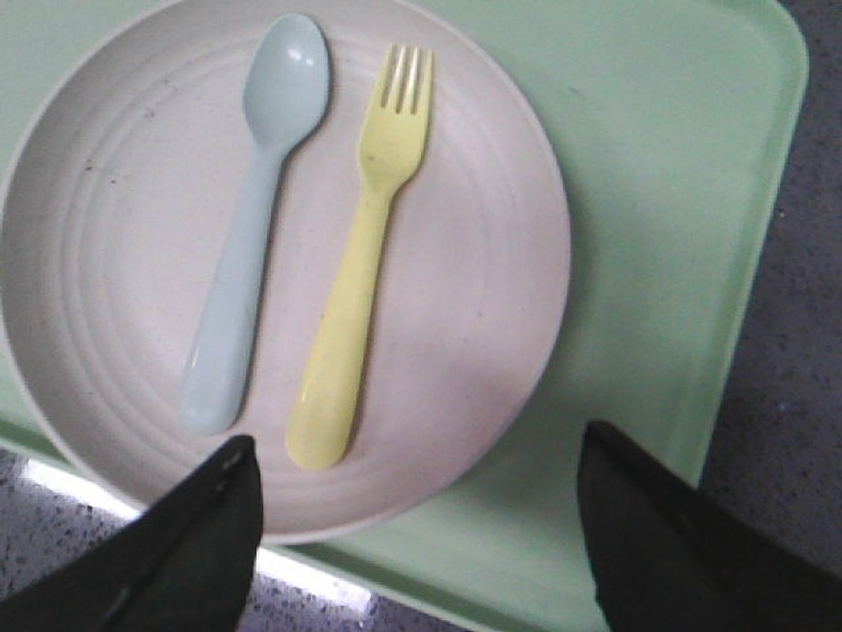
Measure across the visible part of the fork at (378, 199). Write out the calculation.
True size ≈ 16.8 cm
Endpoints: (312, 471), (416, 48)
Size in pixels = √((416 - 312)² + (471 - 48)²) = 436 px
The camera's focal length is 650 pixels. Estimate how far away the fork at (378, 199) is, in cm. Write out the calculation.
Distance = focal length · true size / size in pixels = 650 · 16.8 / 436 = 25.0 cm
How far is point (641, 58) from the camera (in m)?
0.271
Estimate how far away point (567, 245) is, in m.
0.231
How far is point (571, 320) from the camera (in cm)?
25.1
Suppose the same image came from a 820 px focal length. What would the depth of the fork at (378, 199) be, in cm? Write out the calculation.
Distance = focal length · true size / size in pixels = 820 · 16.8 / 436 = 31.6 cm
